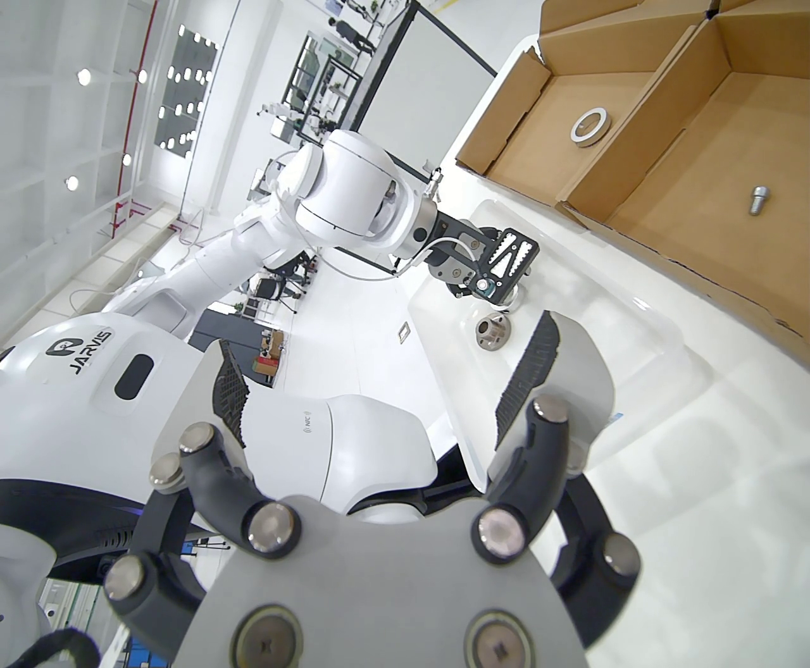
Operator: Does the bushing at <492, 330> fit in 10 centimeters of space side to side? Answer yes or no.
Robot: Yes.
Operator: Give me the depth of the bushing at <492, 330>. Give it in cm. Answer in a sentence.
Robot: The camera is separated from the bushing at <492, 330> by 41.4 centimeters.
